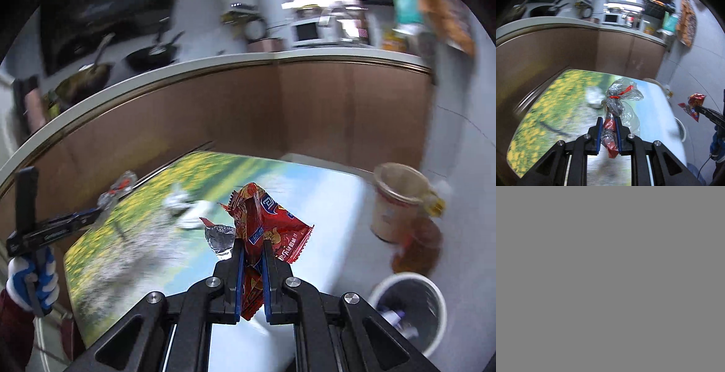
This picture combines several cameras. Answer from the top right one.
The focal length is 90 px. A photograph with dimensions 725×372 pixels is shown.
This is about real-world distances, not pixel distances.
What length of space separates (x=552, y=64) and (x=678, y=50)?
1.200m

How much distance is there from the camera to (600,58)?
45.57 inches

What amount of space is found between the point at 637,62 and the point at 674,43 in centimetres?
56.6

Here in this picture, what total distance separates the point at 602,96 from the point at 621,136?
0.737 ft

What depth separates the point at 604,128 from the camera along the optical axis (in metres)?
0.102

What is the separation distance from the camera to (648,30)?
3.532 ft

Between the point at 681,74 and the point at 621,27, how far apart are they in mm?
1219

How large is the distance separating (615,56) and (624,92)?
1.083m

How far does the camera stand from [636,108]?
31.8 centimetres

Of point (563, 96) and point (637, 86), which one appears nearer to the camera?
point (563, 96)

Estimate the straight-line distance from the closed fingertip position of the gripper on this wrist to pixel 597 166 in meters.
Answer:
0.132

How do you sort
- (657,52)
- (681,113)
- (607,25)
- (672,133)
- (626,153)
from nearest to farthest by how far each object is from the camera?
(626,153) → (672,133) → (681,113) → (657,52) → (607,25)

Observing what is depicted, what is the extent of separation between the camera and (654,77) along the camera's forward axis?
3.737 feet

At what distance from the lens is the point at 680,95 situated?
0.675 metres

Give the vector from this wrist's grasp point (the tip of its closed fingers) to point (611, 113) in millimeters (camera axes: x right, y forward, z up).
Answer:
(3, -13, 11)

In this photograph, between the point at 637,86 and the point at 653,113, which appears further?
the point at 637,86

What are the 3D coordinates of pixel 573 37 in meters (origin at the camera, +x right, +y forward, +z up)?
(-0.277, 0.524, 0.446)

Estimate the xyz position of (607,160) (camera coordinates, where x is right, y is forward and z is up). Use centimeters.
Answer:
(-0.5, 16.8, -15.4)

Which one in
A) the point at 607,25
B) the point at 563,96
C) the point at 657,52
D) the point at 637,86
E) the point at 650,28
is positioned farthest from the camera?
the point at 607,25

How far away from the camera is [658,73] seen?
3.399 ft

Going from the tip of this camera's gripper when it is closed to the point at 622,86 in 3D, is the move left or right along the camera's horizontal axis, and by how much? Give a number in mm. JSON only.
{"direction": "right", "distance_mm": 23}

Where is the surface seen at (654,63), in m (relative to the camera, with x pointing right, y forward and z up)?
(0.599, 1.015, 0.441)

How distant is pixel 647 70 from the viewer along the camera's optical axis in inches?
43.30

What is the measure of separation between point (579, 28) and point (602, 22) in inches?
40.87

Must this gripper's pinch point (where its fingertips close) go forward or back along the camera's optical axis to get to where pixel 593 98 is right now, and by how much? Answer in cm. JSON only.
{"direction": "forward", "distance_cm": 15.2}

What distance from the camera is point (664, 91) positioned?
2.494 feet

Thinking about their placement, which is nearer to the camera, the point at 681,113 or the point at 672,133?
the point at 672,133
